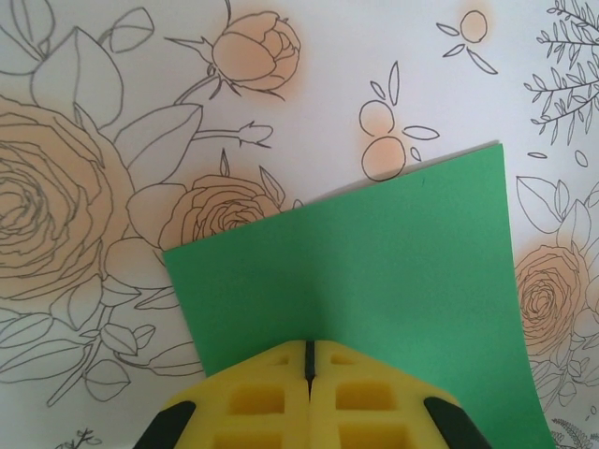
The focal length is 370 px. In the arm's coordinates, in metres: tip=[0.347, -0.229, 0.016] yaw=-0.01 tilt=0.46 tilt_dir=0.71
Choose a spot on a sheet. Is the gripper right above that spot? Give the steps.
Sheet: at (136, 100)
Where the gripper would land: (308, 356)
Offset right in the image ≈ -0.037 m
Offset up in the image ≈ 0.063 m
Image right, in the arm's axes = (cos(yaw), sin(yaw)) = (cos(-0.01), sin(-0.01)) = (1.000, -0.010)
Image up, in the arm's axes = (-sin(yaw), cos(yaw)) = (0.010, 1.000)
Move = offset right * image right + offset up * image up = -0.037 * (1.000, -0.010) + 0.063 * (0.010, 1.000) = (-0.036, 0.063) m
Goal = tip + move = (0.347, -0.229) + (-0.036, 0.063) = (0.311, -0.166) m
Length of the move = sqrt((-0.036)^2 + 0.063^2) = 0.073 m
Lined up (within 0.02 m)? 0.073 >= 0.02, so no
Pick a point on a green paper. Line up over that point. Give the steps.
Green paper: at (394, 270)
Where the gripper would land: (308, 356)
Offset right in the image ≈ 0.024 m
Offset up in the image ≈ 0.021 m
Image right, in the arm's axes = (cos(yaw), sin(yaw)) = (cos(-0.01), sin(-0.01)) = (1.000, -0.010)
Image up, in the arm's axes = (-sin(yaw), cos(yaw)) = (0.010, 1.000)
Move = offset right * image right + offset up * image up = 0.024 * (1.000, -0.010) + 0.021 * (0.010, 1.000) = (0.024, 0.021) m
Goal = tip + move = (0.347, -0.229) + (0.024, 0.021) = (0.371, -0.208) m
Length of the move = sqrt(0.024^2 + 0.021^2) = 0.032 m
Lined up to begin with (within 0.02 m)? 0.032 >= 0.02, so no
